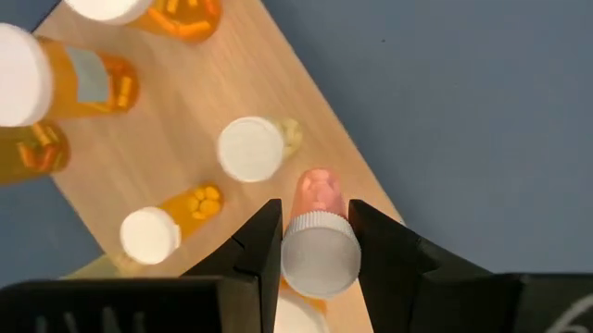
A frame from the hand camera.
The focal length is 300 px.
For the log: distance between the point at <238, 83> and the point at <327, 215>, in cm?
Best guess: 12.0 cm.
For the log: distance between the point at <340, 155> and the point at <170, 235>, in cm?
Best guess: 10.0 cm.
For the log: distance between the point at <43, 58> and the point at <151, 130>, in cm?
Best guess: 7.3 cm.
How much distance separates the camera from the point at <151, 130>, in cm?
20.0 cm, roughly.
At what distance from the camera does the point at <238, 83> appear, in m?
Roughly 0.183 m from the viewpoint.
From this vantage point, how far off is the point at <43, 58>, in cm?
Roughly 13.4 cm.
